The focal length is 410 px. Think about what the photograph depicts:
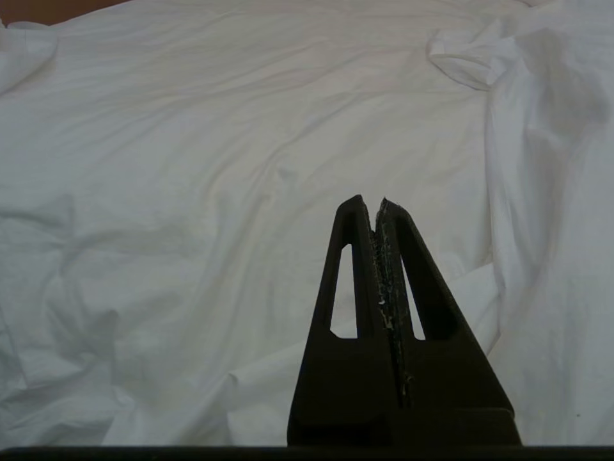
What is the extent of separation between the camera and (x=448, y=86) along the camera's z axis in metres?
0.536

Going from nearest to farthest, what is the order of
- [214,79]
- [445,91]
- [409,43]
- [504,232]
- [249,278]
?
1. [504,232]
2. [249,278]
3. [445,91]
4. [214,79]
5. [409,43]

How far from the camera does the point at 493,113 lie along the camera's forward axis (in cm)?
41.6

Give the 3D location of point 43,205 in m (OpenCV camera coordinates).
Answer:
(-0.252, -0.024, 0.417)

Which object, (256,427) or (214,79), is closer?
(256,427)

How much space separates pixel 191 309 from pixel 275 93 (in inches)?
11.38

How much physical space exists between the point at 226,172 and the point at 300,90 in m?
0.189

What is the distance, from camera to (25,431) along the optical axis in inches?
17.38

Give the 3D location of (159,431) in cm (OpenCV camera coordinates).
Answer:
(-12.9, 17.8, 37.4)

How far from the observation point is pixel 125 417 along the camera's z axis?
1.291 ft

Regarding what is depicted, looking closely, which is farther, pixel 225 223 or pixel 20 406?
pixel 20 406

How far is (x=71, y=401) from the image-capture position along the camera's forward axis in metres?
0.427

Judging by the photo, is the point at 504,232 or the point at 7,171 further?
the point at 7,171

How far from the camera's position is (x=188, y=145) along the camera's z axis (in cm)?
43.2

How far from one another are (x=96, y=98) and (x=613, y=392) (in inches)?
24.89

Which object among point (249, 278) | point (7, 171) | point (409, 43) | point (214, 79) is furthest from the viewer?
point (409, 43)

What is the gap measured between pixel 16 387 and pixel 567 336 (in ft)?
1.755

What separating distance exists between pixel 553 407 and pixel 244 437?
0.801 feet

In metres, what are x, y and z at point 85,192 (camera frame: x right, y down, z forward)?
(-0.212, -0.037, 0.416)

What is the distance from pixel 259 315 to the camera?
374mm

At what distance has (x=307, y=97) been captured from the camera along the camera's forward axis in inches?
20.33

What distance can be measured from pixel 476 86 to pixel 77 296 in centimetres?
51.8

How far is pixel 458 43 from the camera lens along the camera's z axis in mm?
697
